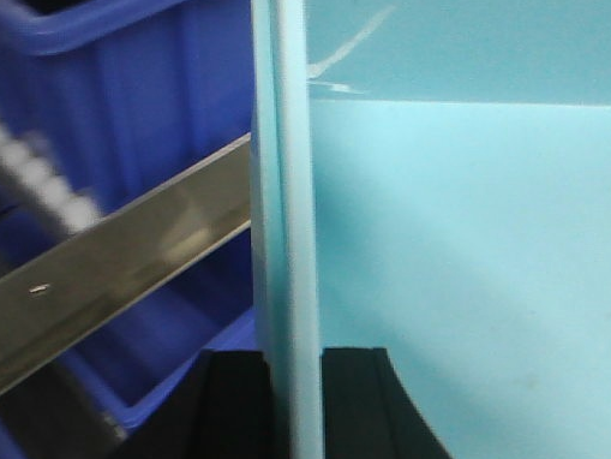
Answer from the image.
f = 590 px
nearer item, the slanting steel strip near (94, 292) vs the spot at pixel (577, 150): The spot at pixel (577, 150).
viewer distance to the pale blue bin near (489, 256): 19.6 centimeters.
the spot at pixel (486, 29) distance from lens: 19.2 centimeters.
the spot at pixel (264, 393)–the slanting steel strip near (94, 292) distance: 35.6 centimeters.
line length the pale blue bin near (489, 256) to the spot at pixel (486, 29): 7.3 centimeters.
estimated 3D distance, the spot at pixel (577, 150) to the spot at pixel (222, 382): 16.9 centimeters.
